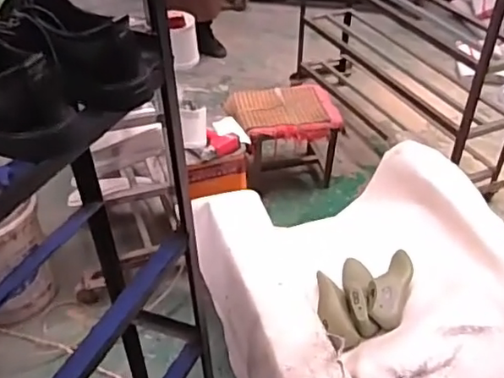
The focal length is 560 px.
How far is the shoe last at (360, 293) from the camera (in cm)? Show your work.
Endpoints: (356, 258), (364, 339)
Actual span ≈ 21.1 cm
Apparent span = √((364 − 356)² + (339 − 258)²) = 81 px
Depth = focal length × actual span / apparent span = 560 × 21.1 / 81 = 145.9 cm
